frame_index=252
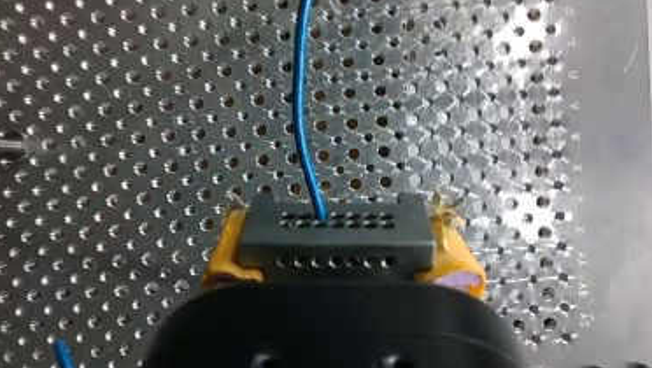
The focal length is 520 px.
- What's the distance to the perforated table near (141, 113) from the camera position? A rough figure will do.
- 349 millimetres
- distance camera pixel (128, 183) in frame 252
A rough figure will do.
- 354 millimetres
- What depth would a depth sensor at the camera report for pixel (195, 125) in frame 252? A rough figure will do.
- 348 millimetres
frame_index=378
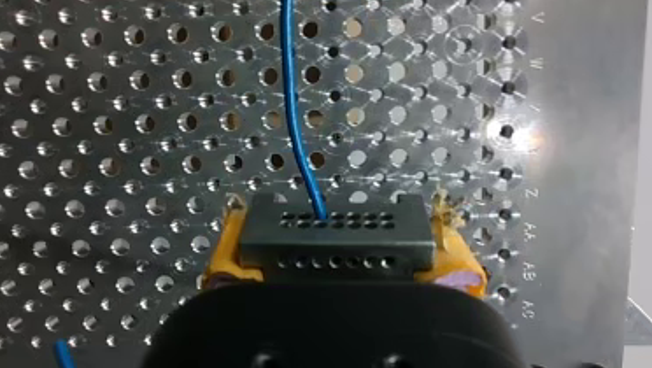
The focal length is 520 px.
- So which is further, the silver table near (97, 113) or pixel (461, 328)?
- The silver table near (97, 113)
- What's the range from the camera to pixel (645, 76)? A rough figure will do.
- 248 millimetres
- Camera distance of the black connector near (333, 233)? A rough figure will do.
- 114 millimetres
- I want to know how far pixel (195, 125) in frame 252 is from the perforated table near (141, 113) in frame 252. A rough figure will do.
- 37 millimetres
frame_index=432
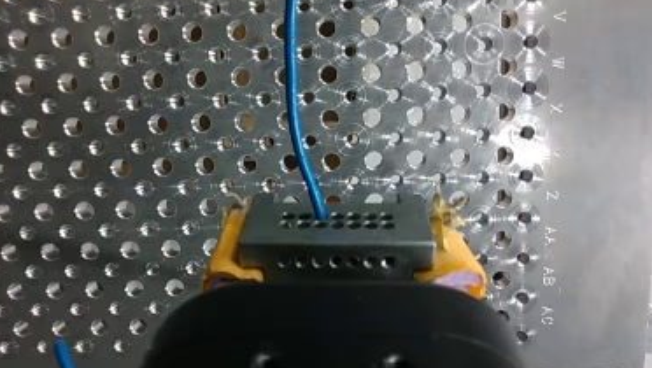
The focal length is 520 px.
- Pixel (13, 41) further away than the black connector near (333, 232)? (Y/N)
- Y
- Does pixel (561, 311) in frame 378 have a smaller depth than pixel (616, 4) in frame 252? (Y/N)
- Y
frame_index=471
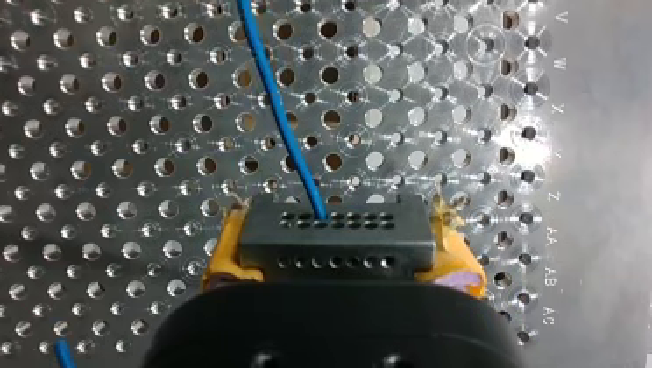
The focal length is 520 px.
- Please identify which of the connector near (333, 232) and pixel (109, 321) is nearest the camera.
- The connector near (333, 232)
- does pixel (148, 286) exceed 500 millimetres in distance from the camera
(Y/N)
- N
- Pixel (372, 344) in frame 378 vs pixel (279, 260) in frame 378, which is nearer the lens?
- Pixel (372, 344) in frame 378
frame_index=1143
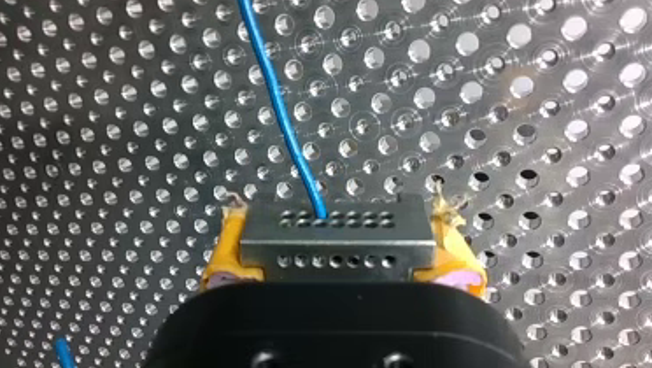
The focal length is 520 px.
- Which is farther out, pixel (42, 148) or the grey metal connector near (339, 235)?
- Pixel (42, 148)
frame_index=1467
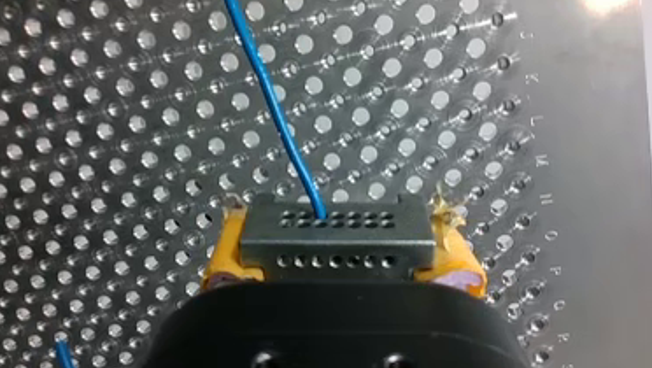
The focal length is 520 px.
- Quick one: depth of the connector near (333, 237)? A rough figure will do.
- 117 millimetres
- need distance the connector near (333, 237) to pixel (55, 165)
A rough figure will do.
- 247 millimetres
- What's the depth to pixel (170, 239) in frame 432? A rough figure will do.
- 257 millimetres
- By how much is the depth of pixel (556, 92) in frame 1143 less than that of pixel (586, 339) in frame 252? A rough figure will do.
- 127 millimetres
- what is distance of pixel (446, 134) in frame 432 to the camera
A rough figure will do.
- 244 millimetres
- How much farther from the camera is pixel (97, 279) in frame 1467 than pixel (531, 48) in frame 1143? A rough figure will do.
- 114 millimetres
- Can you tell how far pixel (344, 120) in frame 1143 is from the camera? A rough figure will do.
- 250 millimetres
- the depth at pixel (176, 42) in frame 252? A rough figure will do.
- 348 millimetres
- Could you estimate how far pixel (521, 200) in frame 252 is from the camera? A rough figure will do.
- 340 millimetres
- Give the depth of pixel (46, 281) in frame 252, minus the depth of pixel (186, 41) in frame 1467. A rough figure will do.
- 85 millimetres
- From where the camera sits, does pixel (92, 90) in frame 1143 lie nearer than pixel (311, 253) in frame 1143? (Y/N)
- N
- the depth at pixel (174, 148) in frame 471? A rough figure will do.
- 250 millimetres
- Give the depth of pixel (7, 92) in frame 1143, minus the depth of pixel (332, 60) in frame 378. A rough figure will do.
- 81 millimetres
